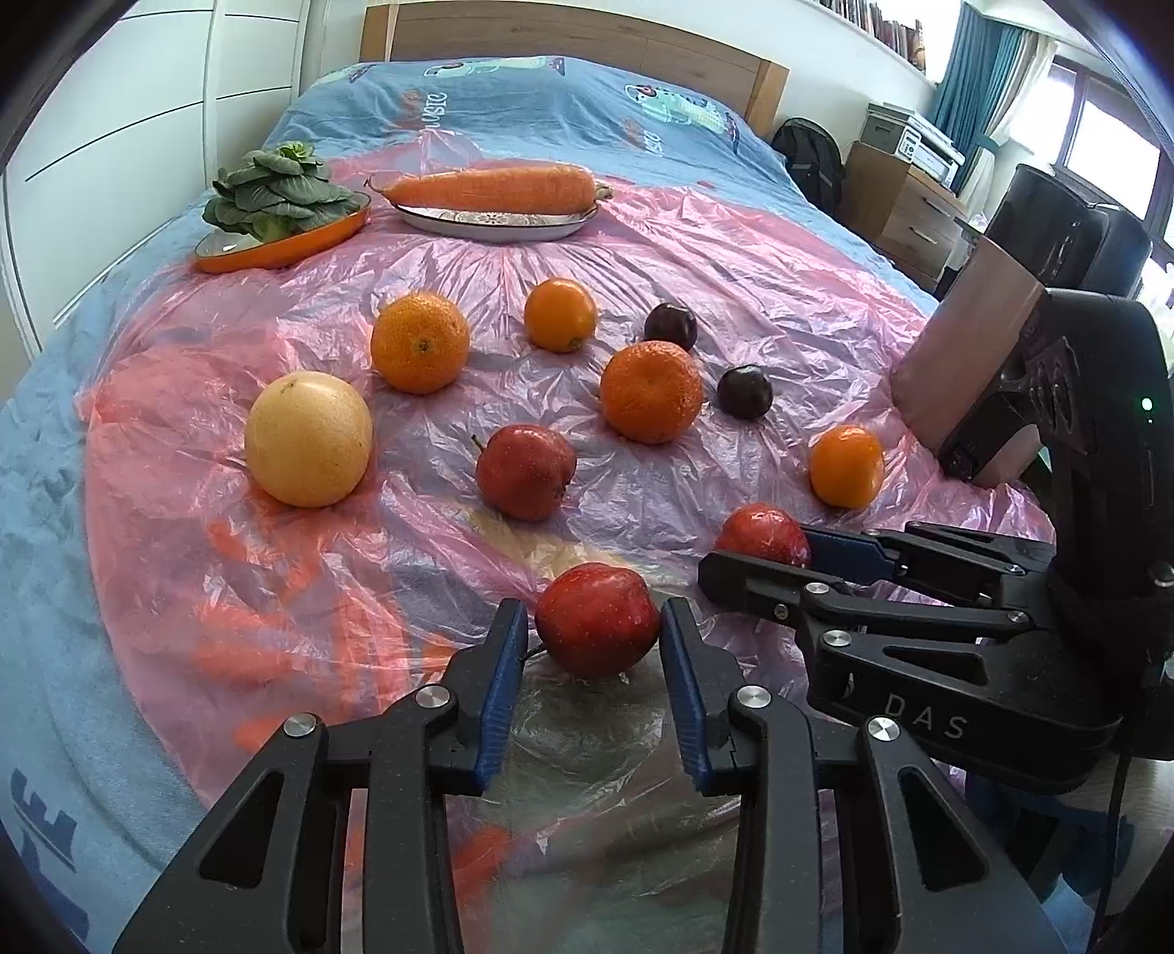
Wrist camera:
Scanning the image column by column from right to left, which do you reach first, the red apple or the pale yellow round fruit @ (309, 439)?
The red apple.

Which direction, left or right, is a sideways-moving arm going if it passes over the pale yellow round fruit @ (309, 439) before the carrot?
Right.

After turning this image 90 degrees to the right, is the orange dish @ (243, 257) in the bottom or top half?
Top.

